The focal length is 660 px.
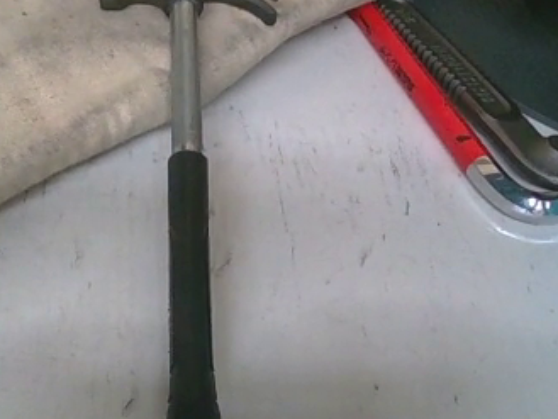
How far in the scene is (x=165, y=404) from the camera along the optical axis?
16.8 centimetres

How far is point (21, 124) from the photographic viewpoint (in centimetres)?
19.7

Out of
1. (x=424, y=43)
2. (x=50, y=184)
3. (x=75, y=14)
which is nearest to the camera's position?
(x=50, y=184)

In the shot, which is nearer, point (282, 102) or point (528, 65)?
point (282, 102)

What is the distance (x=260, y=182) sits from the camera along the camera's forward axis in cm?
22.3

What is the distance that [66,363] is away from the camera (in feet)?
0.555

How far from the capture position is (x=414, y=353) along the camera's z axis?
0.192 metres

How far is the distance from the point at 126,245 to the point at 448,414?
10.3 cm

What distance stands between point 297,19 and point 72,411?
0.524 ft

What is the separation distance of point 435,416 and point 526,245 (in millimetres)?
76

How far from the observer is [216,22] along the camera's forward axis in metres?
0.234

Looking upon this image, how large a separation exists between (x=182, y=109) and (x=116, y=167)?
0.107 feet

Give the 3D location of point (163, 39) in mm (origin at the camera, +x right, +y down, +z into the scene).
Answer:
(-40, -59, 226)

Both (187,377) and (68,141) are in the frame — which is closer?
(187,377)

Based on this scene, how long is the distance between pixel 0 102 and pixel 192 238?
79 millimetres

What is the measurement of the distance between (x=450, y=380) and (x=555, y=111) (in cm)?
13.7

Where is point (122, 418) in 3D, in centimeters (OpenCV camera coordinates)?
(-3.9, 5.2, 16.3)

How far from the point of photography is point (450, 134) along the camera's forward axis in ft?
0.804

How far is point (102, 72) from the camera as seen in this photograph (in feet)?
0.702

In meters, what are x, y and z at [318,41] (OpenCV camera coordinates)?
(0.016, -0.071, 0.280)

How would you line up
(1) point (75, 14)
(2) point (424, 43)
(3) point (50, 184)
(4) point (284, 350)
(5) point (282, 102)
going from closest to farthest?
(4) point (284, 350), (3) point (50, 184), (1) point (75, 14), (5) point (282, 102), (2) point (424, 43)

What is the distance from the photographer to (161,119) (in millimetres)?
218

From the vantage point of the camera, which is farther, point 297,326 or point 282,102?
point 282,102
